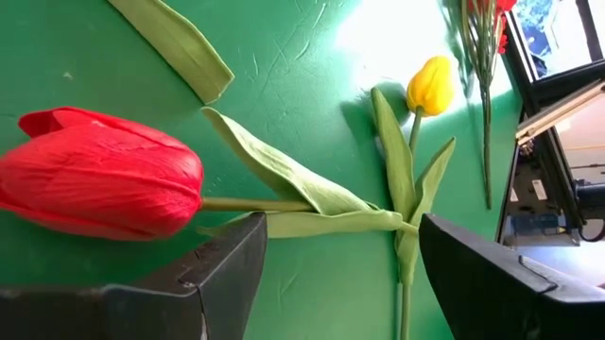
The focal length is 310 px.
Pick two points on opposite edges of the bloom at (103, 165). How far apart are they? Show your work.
Physical size ≈ 3.3 cm
Endpoints: (89, 235), (114, 117)
Size in pixels = √((114 - 89)² + (235 - 117)²) = 121 px
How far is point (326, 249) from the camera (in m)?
0.152
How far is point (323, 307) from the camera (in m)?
0.145
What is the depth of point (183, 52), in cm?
10.9
